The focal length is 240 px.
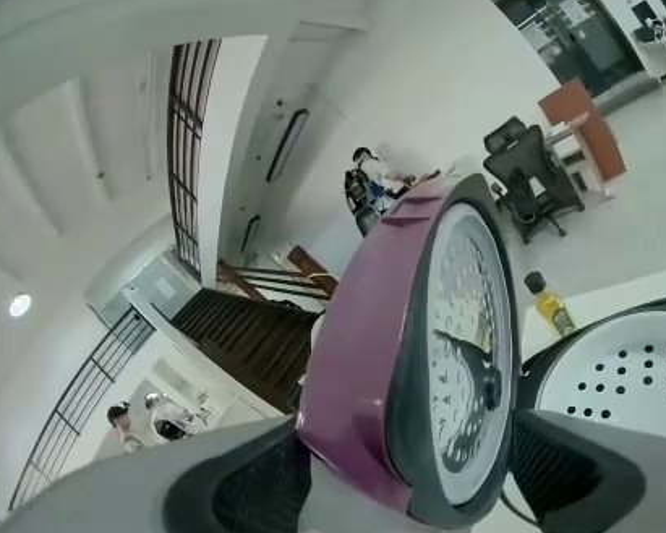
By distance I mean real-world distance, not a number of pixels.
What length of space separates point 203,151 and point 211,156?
138 millimetres

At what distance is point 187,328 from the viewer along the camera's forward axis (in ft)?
14.01

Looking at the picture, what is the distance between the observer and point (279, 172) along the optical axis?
328.1cm

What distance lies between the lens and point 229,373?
2.12 m

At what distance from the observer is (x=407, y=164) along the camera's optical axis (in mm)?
2659

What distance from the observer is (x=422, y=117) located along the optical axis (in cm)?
227.0

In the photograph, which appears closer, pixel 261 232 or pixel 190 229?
pixel 190 229

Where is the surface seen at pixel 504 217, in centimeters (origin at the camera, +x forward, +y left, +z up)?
(206.3, -170.6, 55.4)

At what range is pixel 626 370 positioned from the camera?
12.9 centimetres

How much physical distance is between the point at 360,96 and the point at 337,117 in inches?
15.24

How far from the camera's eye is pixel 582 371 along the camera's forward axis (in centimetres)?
17.7

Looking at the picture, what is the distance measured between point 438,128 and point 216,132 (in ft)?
7.15

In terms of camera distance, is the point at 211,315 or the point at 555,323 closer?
the point at 555,323

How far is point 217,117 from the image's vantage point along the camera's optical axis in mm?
2102

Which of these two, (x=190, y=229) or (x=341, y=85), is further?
(x=190, y=229)

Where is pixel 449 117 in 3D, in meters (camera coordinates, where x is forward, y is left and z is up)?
(2.113, -1.082, 1.569)

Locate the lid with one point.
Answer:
(371, 326)

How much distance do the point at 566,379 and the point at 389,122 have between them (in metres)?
2.91
